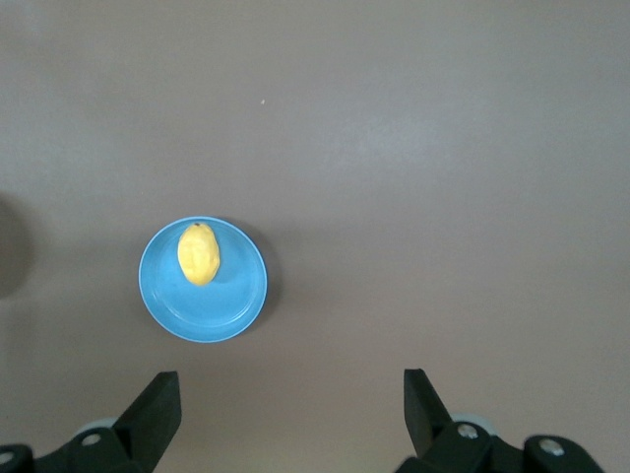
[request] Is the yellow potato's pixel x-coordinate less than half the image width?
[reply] Yes
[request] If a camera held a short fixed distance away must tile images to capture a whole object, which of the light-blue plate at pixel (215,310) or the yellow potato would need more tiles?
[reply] The light-blue plate
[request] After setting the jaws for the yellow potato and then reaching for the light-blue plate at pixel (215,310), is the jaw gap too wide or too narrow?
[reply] Too narrow
